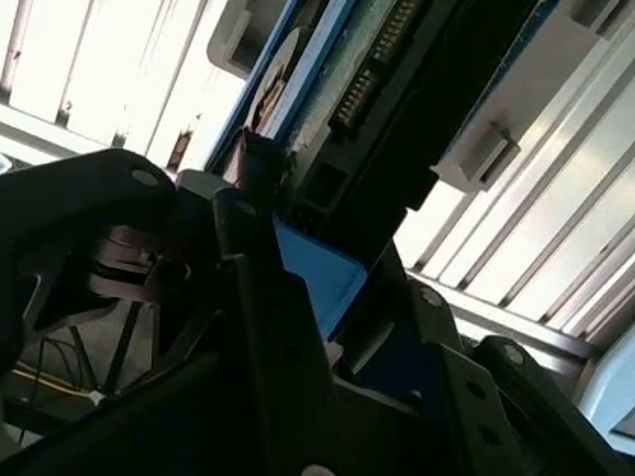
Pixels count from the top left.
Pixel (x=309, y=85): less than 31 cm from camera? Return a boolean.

true

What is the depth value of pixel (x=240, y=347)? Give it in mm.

about 82 mm

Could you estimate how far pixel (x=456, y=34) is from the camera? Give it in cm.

about 11.6 cm

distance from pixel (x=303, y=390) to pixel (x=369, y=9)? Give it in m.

about 0.093 m

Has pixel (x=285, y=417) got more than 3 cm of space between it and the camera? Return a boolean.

true

